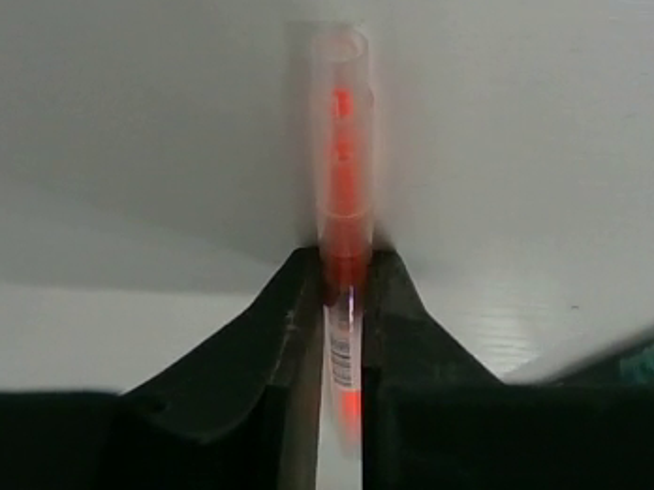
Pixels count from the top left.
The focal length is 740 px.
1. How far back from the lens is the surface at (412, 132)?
From the viewpoint of this photo, the surface at (412, 132) is 121 mm away.
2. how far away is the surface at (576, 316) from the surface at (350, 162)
The real-world distance between the surface at (350, 162) and the surface at (576, 316) is approximately 71 mm.
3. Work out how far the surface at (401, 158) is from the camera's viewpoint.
The distance between the camera and the surface at (401, 158) comes out to 127 mm.
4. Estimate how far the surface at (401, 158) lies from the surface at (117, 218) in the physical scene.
The surface at (117, 218) and the surface at (401, 158) sit about 61 mm from each other.
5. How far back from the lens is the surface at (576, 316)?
As far as I can tell, the surface at (576, 316) is 162 mm from the camera.
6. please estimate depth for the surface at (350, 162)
The picture puts the surface at (350, 162) at a depth of 124 mm.
